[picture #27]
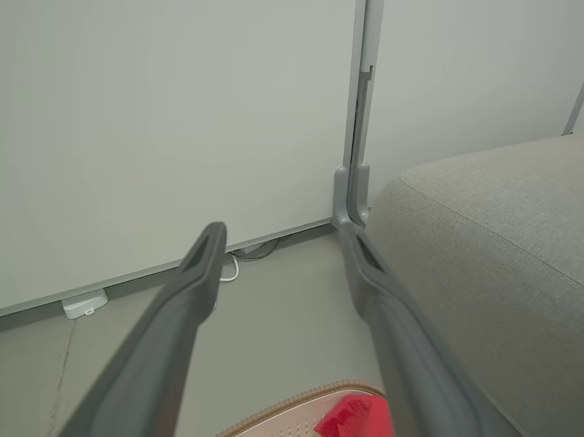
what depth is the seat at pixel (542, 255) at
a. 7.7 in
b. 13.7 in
b
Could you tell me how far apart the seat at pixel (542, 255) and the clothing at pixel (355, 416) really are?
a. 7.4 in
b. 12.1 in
b
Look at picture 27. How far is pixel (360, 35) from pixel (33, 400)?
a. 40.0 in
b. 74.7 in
a
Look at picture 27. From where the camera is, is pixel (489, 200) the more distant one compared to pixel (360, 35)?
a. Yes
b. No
b
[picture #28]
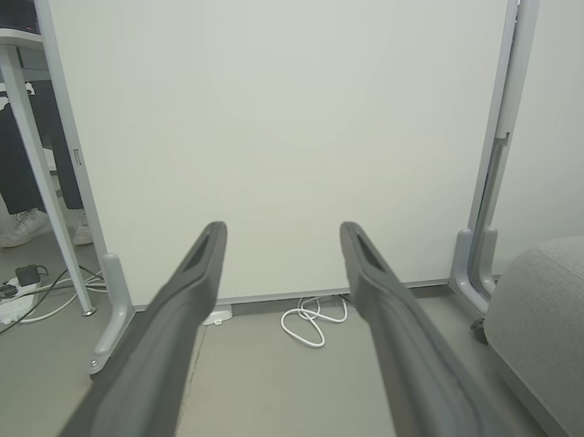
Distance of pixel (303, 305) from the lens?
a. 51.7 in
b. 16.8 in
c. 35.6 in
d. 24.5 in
c
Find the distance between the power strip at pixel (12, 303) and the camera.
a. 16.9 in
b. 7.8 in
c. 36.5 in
c
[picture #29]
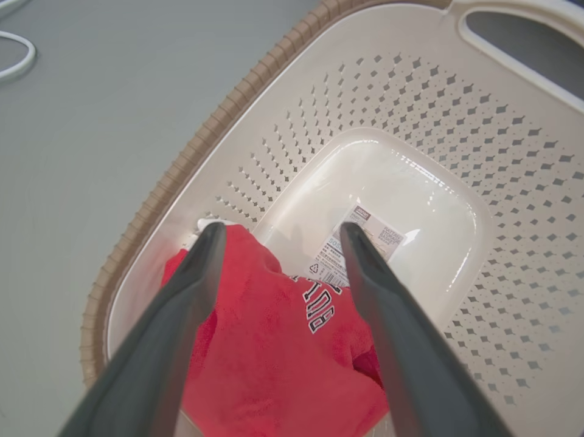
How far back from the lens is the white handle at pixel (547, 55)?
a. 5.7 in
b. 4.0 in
a
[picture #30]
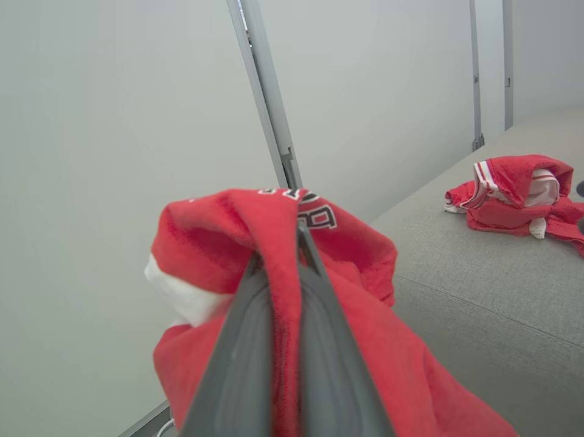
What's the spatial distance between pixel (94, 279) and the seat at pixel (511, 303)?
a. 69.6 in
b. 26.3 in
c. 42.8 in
b
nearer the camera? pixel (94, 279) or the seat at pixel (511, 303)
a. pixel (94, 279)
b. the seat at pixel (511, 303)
b
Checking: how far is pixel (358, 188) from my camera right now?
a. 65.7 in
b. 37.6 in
b
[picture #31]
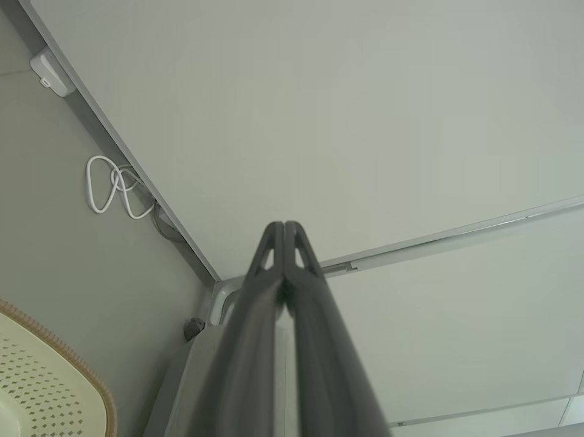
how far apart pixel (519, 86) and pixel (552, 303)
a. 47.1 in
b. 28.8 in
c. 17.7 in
b
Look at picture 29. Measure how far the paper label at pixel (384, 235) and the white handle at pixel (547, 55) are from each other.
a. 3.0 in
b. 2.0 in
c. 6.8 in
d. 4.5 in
c
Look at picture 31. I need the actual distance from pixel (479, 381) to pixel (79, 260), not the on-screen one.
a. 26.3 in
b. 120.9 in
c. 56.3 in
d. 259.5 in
c
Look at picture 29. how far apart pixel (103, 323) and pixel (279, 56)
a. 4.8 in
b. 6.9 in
b
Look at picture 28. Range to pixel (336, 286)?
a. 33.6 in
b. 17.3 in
a
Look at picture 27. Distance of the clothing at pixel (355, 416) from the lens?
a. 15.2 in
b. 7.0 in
a
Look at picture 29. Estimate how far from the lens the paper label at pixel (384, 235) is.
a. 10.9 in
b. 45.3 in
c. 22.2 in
a
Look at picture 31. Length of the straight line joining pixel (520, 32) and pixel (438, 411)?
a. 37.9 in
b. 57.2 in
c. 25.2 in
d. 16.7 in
b
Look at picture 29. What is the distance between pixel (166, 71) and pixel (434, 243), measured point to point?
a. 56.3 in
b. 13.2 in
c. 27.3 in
b
